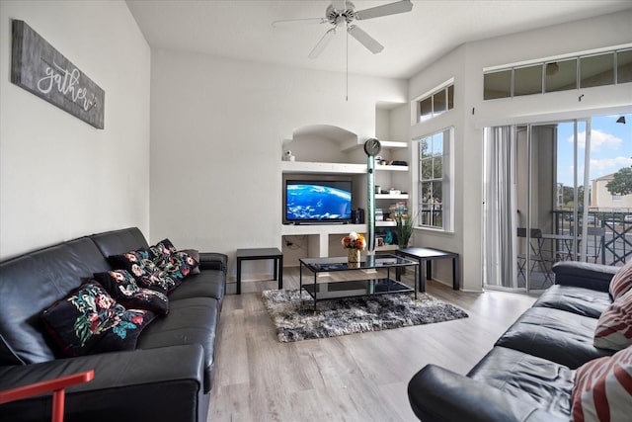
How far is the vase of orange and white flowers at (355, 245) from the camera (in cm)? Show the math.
Opposite edges: (353, 231), (353, 263)
Actual size ≈ 36.6 cm
Size in pixels = 263 − 231 = 32 px
Focal length ≈ 310 px
Depth = focal length × actual size ÷ size in pixels = 310 × 36.6 ÷ 32 = 354.6 cm
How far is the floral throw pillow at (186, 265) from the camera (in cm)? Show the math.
Opposite edges: (163, 268), (199, 268)
Actual size ≈ 33.1 cm
Size in pixels = 199 − 163 = 36 px
Depth = focal length × actual size ÷ size in pixels = 310 × 33.1 ÷ 36 = 285.0 cm
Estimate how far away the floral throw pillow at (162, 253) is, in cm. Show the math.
Opposite edges: (151, 259), (175, 247)
Actual size ≈ 23.8 cm
Size in pixels = √((175 − 151)² + (259 − 247)²) = 27 px
Depth = focal length × actual size ÷ size in pixels = 310 × 23.8 ÷ 27 = 273.3 cm
